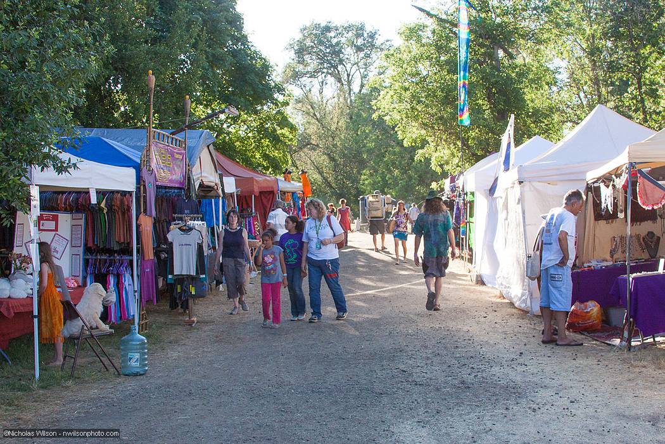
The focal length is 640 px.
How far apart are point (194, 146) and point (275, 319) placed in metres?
4.65

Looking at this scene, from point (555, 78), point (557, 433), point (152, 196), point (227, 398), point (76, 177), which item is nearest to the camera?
point (557, 433)

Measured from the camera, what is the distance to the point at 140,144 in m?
12.4

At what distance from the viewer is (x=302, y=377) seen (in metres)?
6.63

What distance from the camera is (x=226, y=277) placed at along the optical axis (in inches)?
432

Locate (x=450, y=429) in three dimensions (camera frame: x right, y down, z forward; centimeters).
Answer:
(91, 159, 489)

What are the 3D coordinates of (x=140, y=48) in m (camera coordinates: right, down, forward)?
(-5.53, -4.99, 18.34)

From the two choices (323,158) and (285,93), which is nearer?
(285,93)

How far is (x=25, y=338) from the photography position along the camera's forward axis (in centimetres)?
859

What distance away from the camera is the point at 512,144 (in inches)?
449

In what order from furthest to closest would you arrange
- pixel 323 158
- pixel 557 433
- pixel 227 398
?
pixel 323 158 → pixel 227 398 → pixel 557 433

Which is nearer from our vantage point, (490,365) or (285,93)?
(490,365)

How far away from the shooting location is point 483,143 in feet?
88.0

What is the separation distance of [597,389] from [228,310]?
7225 mm

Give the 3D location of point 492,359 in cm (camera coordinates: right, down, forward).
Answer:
(180, 154, 716)

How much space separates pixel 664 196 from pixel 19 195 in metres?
7.14

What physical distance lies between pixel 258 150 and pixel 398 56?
293 inches

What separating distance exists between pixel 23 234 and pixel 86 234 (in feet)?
3.64

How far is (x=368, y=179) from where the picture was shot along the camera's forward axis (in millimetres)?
49500

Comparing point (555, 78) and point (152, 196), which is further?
point (555, 78)

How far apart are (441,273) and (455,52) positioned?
18.1 metres

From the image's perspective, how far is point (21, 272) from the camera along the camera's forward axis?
7969 mm

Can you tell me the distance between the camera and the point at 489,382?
6.22 metres
